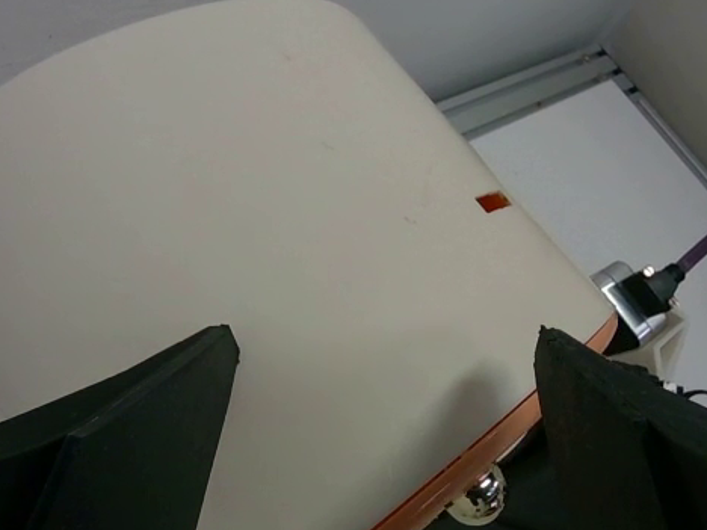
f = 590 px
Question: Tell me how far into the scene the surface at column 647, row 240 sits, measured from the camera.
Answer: 54.1 centimeters

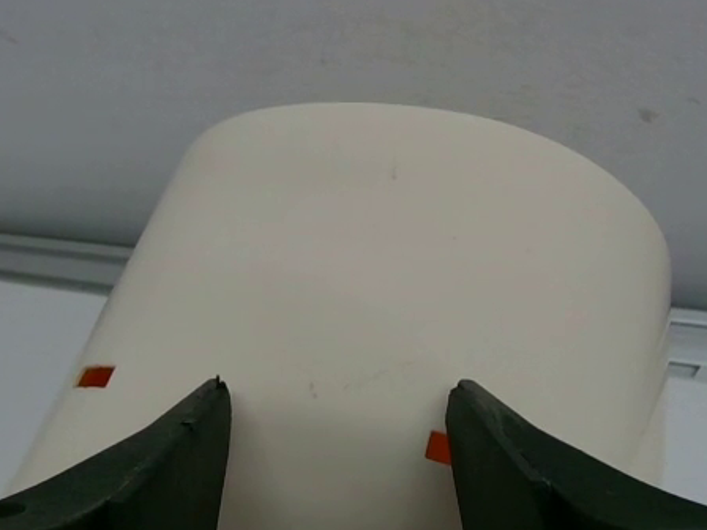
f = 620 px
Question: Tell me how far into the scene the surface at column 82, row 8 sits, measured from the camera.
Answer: 36.8 centimeters

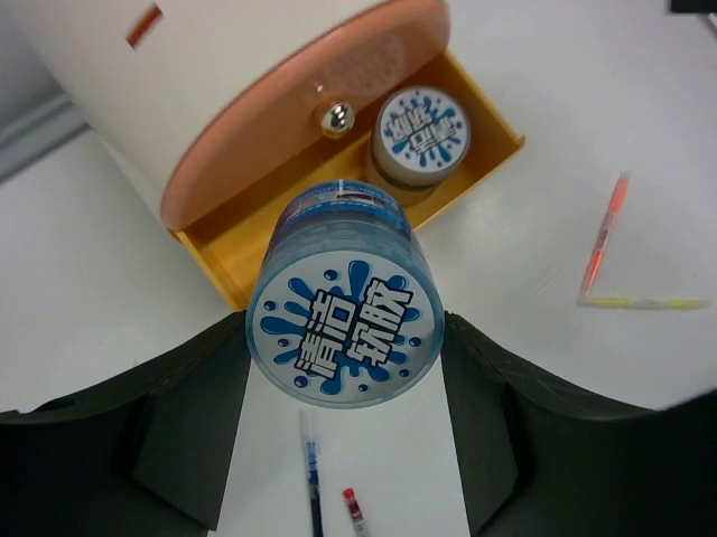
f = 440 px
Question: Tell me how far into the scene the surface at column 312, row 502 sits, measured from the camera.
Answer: 40.8 centimeters

